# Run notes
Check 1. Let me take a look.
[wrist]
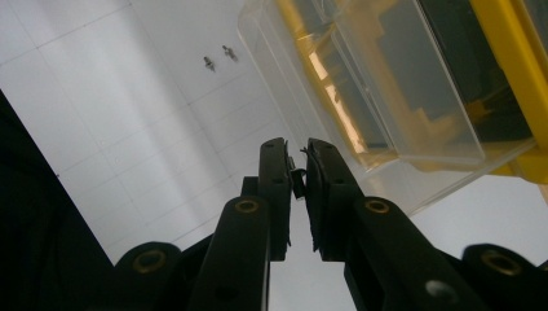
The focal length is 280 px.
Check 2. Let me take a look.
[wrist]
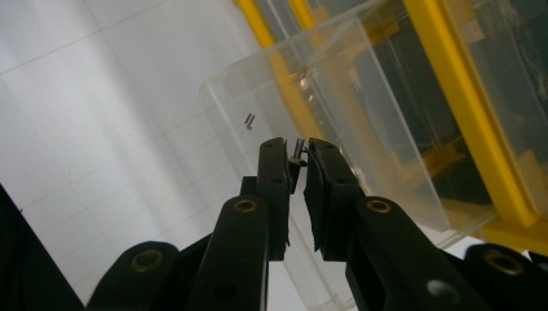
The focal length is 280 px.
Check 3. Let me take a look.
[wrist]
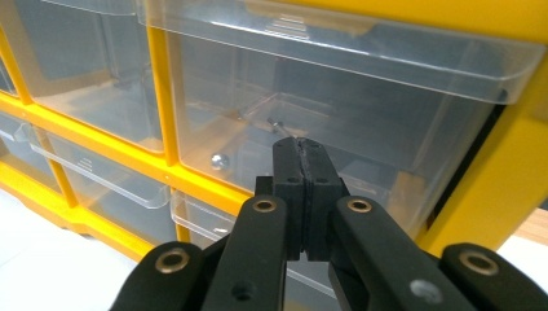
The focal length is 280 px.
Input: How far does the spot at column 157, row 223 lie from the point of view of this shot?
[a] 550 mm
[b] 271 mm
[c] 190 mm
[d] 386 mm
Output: [c] 190 mm
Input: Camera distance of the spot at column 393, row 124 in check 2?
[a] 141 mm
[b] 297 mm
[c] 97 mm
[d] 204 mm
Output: [a] 141 mm
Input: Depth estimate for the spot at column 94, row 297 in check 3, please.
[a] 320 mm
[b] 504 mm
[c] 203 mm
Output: [c] 203 mm
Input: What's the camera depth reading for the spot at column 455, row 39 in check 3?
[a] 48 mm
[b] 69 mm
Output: [b] 69 mm
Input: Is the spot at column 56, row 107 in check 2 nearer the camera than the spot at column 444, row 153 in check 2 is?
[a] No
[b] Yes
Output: [a] No
